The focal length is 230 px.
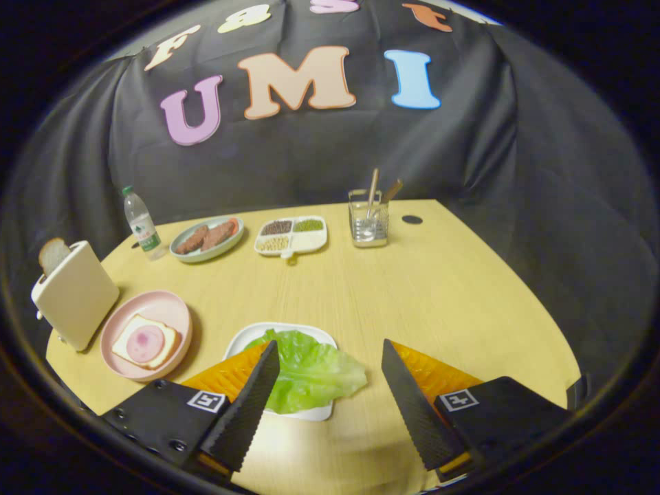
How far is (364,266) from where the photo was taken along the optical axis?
0.438 metres

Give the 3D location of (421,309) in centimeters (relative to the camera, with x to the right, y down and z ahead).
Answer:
(14.5, 11.1, 32.4)

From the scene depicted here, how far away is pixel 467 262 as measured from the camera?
41.8cm

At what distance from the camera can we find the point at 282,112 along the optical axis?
62.1 cm

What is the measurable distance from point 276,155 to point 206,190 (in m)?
0.329

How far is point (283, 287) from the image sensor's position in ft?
1.300

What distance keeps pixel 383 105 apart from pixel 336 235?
1.768 feet

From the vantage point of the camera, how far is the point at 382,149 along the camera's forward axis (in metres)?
0.696

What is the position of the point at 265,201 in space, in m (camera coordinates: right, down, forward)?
(-0.246, -0.205, 0.825)

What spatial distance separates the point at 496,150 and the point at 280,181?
80.8 centimetres

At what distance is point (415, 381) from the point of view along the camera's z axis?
0.268ft

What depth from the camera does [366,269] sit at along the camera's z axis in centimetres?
42.9

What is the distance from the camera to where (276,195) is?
2.667ft

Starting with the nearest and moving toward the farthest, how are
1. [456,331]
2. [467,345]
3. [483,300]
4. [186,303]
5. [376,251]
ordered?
[467,345] < [456,331] < [483,300] < [186,303] < [376,251]

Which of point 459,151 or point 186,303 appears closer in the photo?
point 186,303

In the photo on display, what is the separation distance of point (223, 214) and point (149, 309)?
0.610m

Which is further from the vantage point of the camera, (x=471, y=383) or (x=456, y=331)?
(x=456, y=331)

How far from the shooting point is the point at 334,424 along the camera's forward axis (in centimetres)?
17.2

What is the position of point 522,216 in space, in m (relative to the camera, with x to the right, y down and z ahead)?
(0.679, -0.139, 0.579)

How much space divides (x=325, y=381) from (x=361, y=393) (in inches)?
1.87

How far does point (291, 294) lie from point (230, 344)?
148 mm

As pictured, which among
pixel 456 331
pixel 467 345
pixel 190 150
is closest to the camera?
pixel 467 345

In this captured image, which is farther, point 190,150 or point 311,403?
point 190,150
